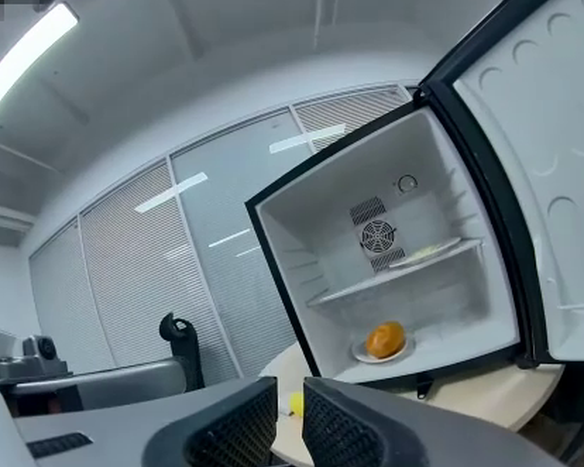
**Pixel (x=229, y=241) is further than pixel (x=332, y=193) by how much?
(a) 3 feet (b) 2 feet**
(a) 3 feet

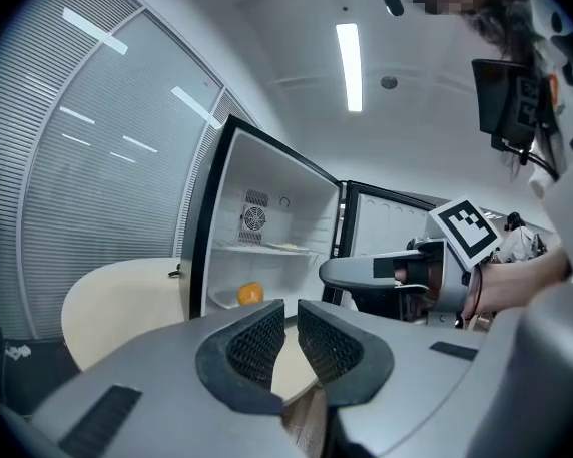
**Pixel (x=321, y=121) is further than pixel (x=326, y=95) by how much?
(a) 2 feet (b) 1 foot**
(a) 2 feet

